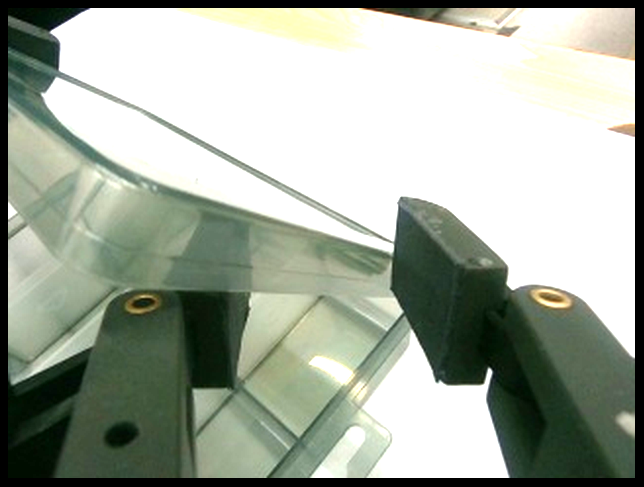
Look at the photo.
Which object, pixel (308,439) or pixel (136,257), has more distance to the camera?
pixel (308,439)
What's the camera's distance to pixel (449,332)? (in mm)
79 millimeters
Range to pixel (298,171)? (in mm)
262 millimeters
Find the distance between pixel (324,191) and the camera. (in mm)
249 millimeters
